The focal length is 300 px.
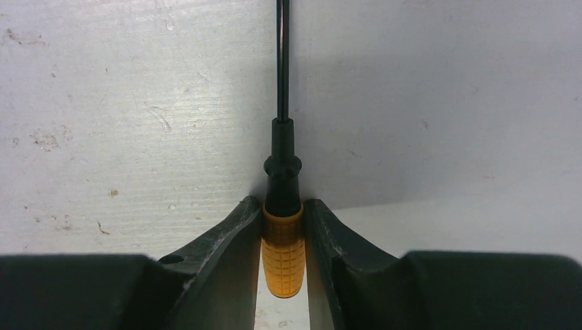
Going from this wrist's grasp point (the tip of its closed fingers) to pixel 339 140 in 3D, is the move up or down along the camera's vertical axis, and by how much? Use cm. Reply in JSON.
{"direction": "up", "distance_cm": 2.9}

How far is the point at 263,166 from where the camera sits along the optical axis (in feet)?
0.420

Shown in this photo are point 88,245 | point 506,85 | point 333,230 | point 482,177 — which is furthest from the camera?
point 88,245

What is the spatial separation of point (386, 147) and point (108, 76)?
119 millimetres

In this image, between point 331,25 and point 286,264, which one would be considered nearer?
point 331,25

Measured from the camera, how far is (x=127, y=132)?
0.129 metres

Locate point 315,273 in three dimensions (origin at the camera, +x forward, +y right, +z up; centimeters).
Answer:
(9.0, 0.8, -3.3)

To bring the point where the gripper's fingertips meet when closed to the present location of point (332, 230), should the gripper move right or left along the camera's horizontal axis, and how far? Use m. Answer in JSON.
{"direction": "right", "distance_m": 0.017}

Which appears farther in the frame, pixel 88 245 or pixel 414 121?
pixel 88 245

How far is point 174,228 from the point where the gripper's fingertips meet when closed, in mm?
62

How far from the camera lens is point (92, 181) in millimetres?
143

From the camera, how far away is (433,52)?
11.1 centimetres

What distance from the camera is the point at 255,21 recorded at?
10.5 centimetres

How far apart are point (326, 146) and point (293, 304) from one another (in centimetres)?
12.1

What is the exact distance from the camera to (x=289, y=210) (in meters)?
0.128

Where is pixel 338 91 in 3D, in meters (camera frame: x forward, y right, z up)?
(0.119, 0.020, 0.029)

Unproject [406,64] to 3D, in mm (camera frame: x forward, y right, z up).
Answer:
(113, 45, 38)

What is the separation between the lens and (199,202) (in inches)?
5.94

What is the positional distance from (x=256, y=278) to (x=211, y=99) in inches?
2.90

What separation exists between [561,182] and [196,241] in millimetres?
172

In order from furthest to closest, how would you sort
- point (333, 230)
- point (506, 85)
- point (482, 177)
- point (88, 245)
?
point (88, 245)
point (482, 177)
point (506, 85)
point (333, 230)

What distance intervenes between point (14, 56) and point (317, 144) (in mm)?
122

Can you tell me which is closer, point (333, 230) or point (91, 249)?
point (333, 230)

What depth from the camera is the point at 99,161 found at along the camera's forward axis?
0.137 meters

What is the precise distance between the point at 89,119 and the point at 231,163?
0.063m

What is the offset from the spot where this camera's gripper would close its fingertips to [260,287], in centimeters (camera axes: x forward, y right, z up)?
(3.9, -1.5, -6.0)

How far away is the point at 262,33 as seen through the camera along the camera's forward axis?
0.107 meters
